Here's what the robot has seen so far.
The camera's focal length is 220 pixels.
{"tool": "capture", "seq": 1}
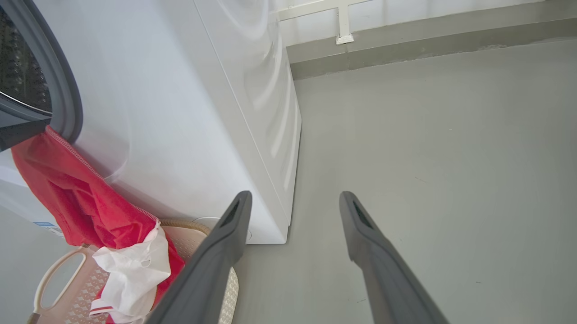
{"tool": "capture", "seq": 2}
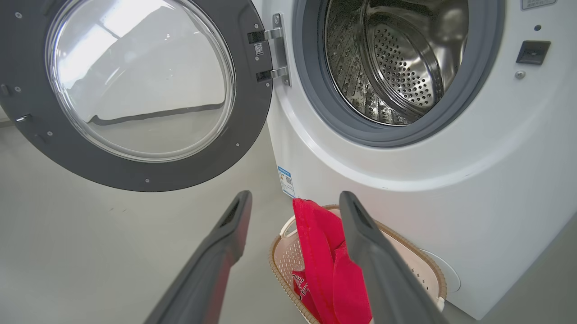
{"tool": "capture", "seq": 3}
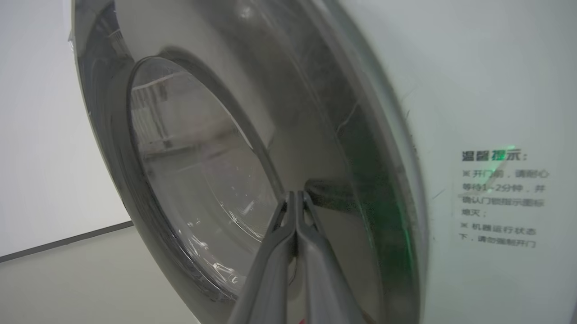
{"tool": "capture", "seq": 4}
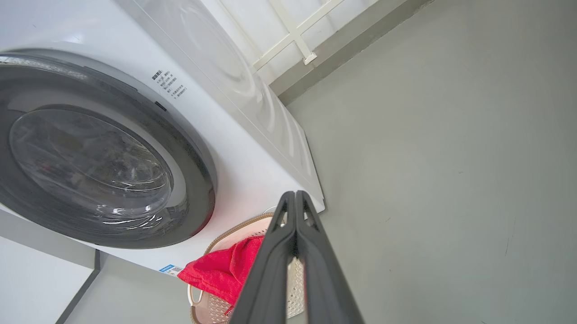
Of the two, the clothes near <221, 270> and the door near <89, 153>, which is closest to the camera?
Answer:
The door
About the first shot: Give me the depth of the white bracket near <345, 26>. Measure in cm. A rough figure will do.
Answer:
Roughly 91 cm
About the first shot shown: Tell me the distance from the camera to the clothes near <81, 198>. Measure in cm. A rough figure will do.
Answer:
Roughly 32 cm
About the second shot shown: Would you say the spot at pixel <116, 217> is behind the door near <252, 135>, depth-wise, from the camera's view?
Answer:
Yep
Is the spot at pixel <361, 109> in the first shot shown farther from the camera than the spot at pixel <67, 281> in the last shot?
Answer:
Nope
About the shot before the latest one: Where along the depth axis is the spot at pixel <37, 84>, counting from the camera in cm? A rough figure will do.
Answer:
Roughly 81 cm
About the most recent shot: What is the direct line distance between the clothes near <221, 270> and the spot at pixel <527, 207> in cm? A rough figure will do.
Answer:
Roughly 63 cm
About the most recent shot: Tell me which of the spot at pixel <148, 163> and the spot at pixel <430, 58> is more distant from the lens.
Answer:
The spot at pixel <430, 58>
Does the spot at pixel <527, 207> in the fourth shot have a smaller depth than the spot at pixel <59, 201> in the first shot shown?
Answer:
Nope
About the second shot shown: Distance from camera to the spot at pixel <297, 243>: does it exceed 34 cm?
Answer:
Yep
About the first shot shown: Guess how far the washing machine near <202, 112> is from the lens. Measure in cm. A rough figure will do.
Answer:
Roughly 22 cm
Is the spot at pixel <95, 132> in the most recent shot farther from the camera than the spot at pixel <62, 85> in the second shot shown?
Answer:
Yep
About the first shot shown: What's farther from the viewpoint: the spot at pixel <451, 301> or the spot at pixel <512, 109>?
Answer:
The spot at pixel <512, 109>
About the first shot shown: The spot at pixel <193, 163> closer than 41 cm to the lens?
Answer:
Yep
